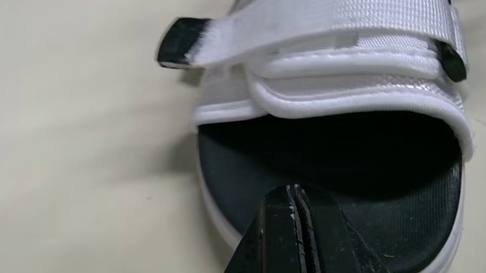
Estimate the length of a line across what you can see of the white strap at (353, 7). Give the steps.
True size ≈ 7.5 cm
Edges: (225, 17), (448, 0)
Apparent size = √((448 − 225)² + (17 − 0)²) = 224 px
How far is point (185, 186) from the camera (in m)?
0.127
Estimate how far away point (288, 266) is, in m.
0.063
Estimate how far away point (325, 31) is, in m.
0.095
